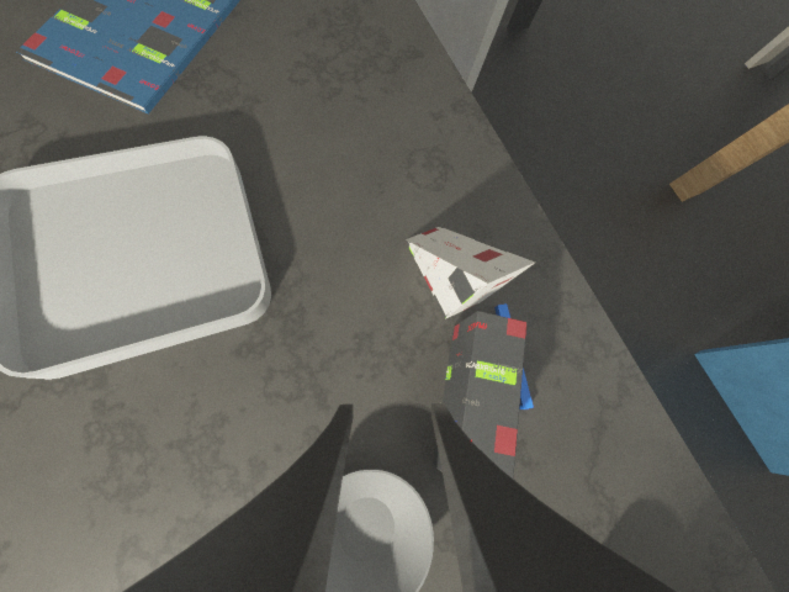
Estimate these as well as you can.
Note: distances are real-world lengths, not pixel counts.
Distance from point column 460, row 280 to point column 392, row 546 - 10 inches
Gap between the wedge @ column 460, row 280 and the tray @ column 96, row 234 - 6 inches
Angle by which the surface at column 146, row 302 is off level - 0 deg
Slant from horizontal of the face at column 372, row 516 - 0 deg
